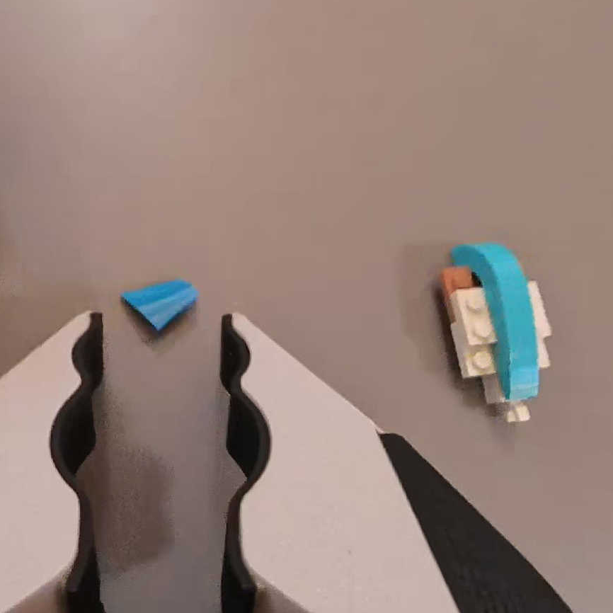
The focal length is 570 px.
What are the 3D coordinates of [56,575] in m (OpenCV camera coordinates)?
(-0.031, 0.033, 0.062)

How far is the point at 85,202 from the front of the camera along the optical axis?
0.531 feet

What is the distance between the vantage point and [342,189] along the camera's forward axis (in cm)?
18.9

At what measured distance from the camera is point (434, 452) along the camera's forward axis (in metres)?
0.173

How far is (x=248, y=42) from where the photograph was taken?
19.4 centimetres

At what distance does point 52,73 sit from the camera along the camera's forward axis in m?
0.170

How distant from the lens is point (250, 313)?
16.8cm

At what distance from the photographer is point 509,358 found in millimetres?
170

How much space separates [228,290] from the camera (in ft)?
0.551

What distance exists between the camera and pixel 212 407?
0.513 feet
